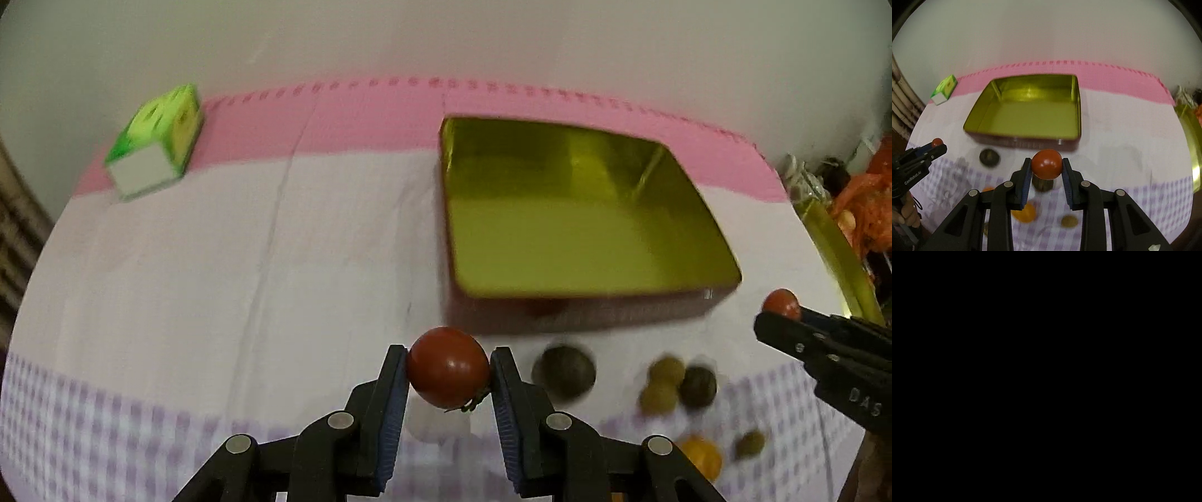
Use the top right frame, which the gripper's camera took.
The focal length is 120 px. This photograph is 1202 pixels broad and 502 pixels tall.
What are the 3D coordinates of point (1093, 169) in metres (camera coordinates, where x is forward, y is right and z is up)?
(0.195, 0.085, -0.069)

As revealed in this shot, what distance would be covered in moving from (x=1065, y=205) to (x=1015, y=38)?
1.658ft

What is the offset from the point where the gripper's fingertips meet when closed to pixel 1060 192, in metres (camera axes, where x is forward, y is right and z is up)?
(0.053, 0.023, -0.067)

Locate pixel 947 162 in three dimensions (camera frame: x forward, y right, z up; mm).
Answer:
(229, -264, -85)

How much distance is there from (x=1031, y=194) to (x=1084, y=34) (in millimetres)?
471

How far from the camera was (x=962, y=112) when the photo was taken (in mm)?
319

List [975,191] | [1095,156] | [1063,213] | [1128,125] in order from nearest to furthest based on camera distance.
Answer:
1. [975,191]
2. [1063,213]
3. [1095,156]
4. [1128,125]

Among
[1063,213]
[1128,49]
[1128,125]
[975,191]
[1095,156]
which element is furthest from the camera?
[1128,49]

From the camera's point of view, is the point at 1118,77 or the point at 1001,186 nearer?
the point at 1001,186

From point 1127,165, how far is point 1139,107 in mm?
184

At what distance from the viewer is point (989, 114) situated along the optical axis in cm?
29.3

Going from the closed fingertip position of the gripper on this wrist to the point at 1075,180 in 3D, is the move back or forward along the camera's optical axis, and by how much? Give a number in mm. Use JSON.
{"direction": "back", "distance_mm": 46}

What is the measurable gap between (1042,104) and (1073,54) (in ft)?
0.810

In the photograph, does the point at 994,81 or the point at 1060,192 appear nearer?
the point at 1060,192

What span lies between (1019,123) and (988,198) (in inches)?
8.23

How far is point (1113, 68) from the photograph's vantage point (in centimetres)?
34.3

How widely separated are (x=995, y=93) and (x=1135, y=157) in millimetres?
403

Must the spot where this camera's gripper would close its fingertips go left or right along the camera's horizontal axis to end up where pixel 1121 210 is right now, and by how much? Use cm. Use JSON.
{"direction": "right", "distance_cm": 4.4}

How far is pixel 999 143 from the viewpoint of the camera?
0.759 ft

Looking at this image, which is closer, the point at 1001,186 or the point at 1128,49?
the point at 1001,186

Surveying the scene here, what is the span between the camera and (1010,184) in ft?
0.254

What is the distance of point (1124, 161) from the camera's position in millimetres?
192

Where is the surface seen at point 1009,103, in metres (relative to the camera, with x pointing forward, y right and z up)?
(0.304, -0.097, 0.072)

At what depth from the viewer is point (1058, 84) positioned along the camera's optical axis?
296 mm

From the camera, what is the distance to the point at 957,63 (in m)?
0.398

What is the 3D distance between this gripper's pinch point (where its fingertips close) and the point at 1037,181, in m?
0.067

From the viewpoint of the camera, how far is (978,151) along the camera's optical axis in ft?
0.783
